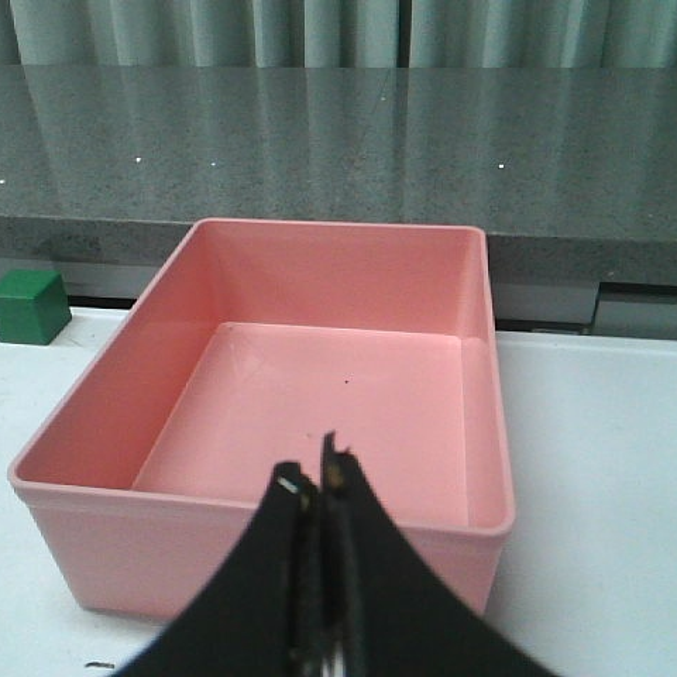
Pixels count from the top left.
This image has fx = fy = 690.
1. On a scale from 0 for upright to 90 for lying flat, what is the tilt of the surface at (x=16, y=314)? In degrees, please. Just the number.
1
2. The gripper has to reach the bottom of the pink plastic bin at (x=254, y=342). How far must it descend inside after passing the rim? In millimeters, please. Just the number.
98
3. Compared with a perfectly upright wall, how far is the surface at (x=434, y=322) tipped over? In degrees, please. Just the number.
1
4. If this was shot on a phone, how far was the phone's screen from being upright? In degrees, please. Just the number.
33
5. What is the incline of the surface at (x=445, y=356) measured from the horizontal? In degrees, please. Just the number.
0
